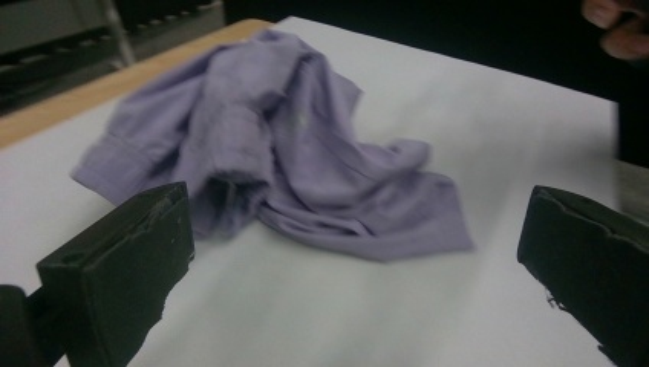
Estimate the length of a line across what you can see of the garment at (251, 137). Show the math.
Physical size ≈ 22.2 cm
Opposite edges: (108, 122), (429, 156)
Size in pixels = √((429 - 108)² + (156 - 122)²) = 323 px
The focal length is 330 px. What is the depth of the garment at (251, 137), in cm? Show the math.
Depth = focal length × physical size / size in pixels = 330 × 22.2 / 323 = 22.7 cm
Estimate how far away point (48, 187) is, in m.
0.278
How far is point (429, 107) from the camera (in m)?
0.393
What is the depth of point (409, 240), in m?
0.234
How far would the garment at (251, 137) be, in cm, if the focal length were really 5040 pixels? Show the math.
Depth = focal length × physical size / size in pixels = 5040 × 22.2 / 323 = 346.4 cm
